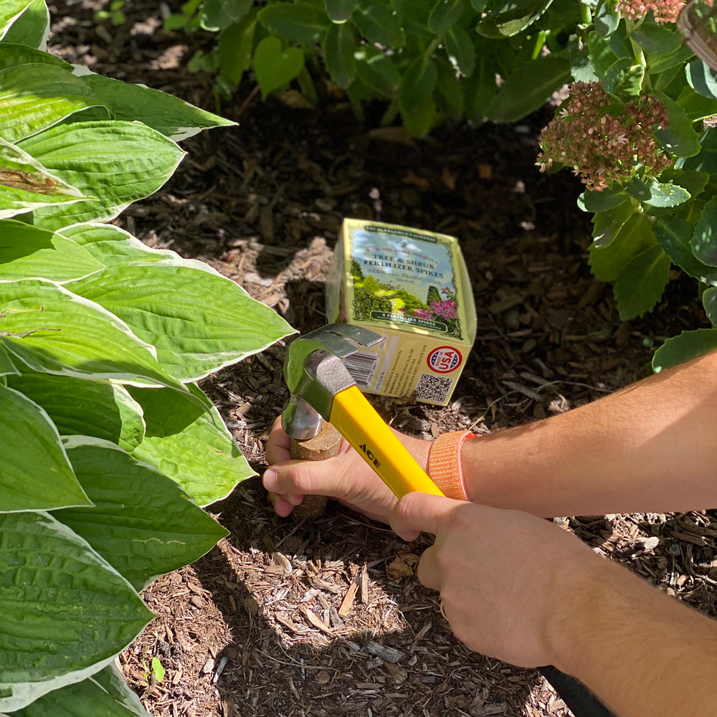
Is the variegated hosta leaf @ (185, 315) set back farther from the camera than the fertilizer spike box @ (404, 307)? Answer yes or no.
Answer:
no
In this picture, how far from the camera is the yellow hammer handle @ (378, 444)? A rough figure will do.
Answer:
Somewhere near 93 cm.
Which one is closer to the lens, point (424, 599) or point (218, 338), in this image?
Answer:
Point (218, 338) is closest.
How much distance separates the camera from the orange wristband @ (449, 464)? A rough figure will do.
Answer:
Estimated at 106 cm.
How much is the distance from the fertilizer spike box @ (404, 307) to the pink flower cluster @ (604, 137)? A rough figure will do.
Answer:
It comes to 26 cm.
